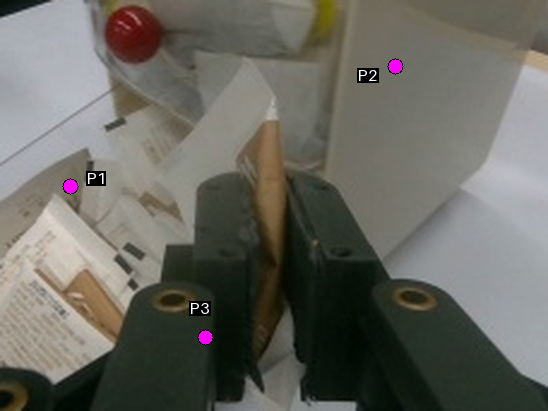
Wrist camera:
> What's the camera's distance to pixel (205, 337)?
Around 63 millimetres.
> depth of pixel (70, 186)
Around 224 millimetres.
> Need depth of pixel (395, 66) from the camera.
Around 155 millimetres.
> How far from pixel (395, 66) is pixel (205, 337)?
Around 116 millimetres.
